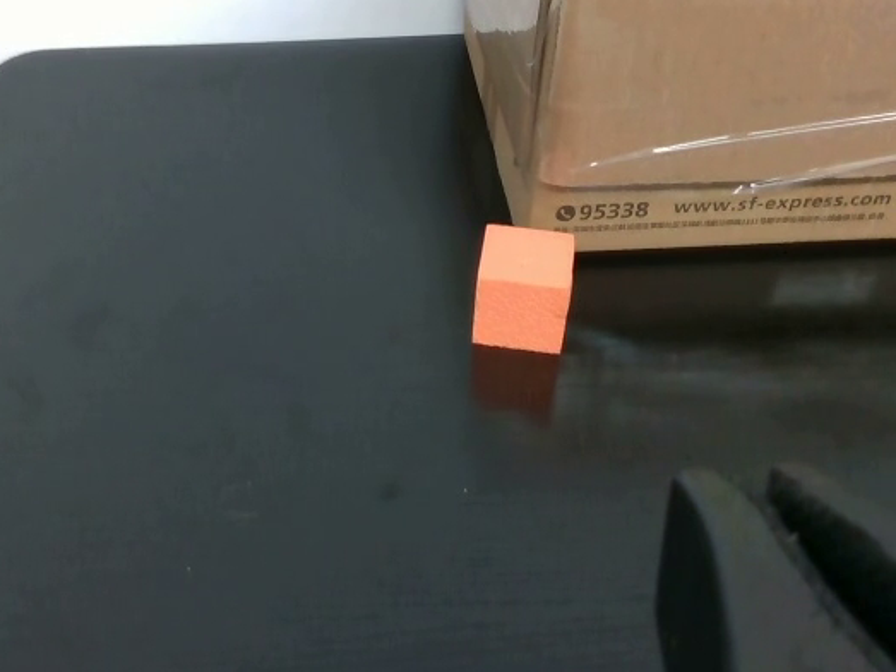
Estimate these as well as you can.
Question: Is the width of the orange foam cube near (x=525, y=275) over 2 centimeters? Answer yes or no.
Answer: yes

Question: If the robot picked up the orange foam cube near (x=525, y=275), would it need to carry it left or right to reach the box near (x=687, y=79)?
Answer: right

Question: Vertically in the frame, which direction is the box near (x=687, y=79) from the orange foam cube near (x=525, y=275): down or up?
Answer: up

